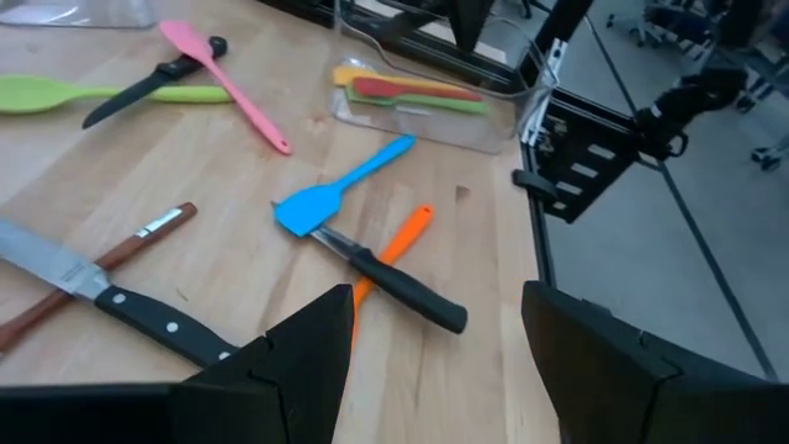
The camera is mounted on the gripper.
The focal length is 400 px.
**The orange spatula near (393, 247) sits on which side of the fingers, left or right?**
left

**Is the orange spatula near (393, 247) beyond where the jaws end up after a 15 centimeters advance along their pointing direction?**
yes

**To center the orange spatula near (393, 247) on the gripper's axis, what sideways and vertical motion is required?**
1.4 centimeters left, 7.9 centimeters down

